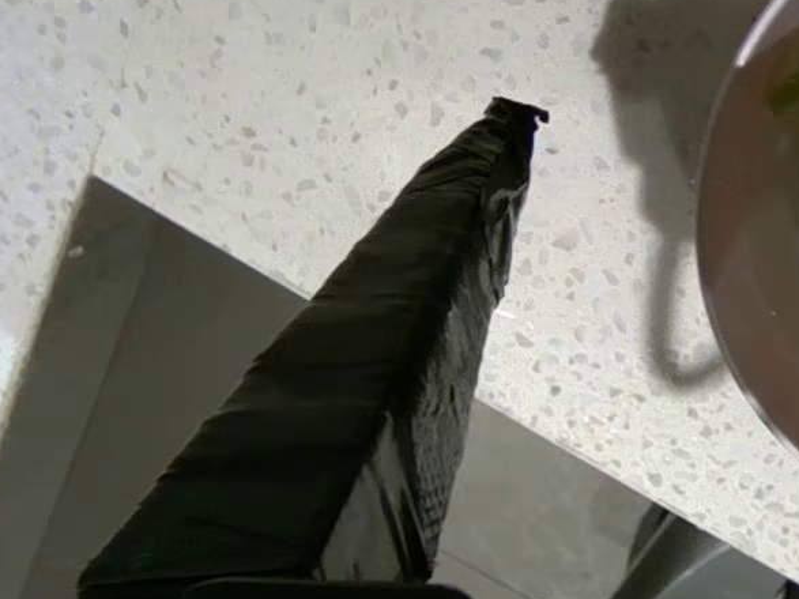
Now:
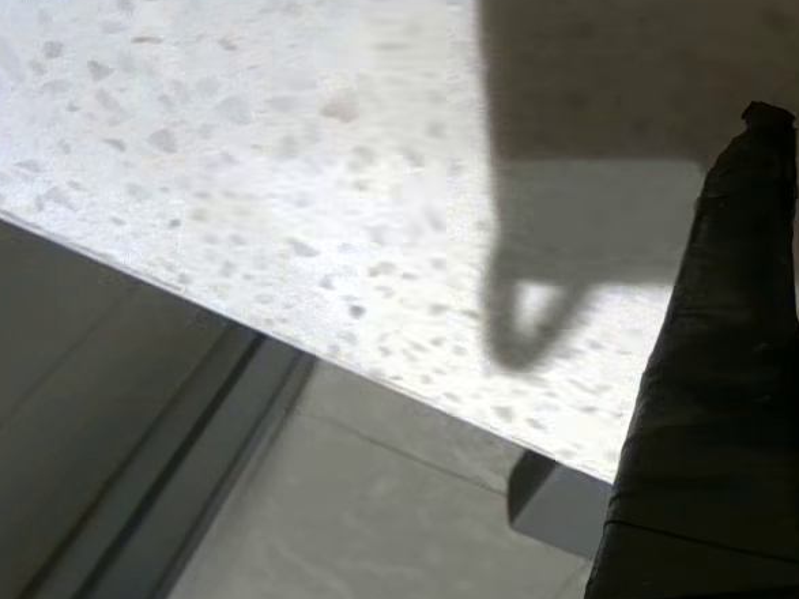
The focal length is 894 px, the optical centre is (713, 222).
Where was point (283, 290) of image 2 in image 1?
[506, 371]
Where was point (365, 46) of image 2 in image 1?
[591, 200]
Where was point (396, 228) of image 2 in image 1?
[594, 328]
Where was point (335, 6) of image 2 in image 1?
[575, 172]
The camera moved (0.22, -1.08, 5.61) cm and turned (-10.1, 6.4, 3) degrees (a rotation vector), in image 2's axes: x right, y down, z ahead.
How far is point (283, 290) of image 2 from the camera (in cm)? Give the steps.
In image 1: (506, 371)
Lens distortion: small
Without the rotation = (506, 371) rotated by (10.1, -6.4, -3) degrees = (406, 228)
Disparity in x = 406 - 283 = 123 px
Pixels from centre = 406 - 713 = -307 px
Depth = (focal length × move right - pixels from centre × move ahead) / disparity = (894 × 0.22 - (-307) × 5.61) / 123 = (196.68 - (-1722.27)) / 123 = 1918.95 / 123 = 15.6 cm
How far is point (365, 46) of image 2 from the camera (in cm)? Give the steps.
In image 1: (591, 200)
Lens distortion: small
Without the rotation = (591, 200) rotated by (10.1, -6.4, -3) degrees = (478, 47)
Disparity in x = 478 - 365 = 113 px
Pixels from centre = 478 - 713 = -235 px
Depth = (focal length × move right - pixels from centre × move ahead) / disparity = (894 × 0.22 - (-235) × 5.61) / 113 = (196.68 - (-1318.35)) / 113 = 1515.03 / 113 = 13.4 cm
